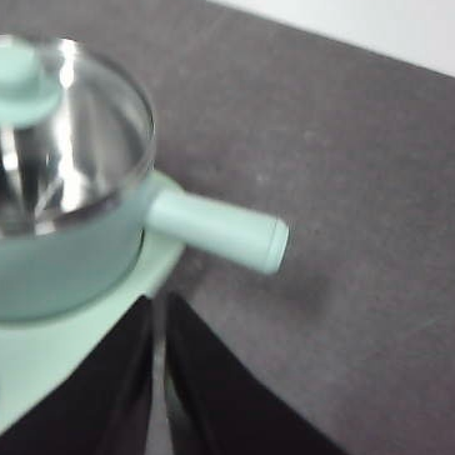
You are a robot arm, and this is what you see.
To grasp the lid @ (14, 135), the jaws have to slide left.
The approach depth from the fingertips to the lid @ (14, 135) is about 19.7 cm.
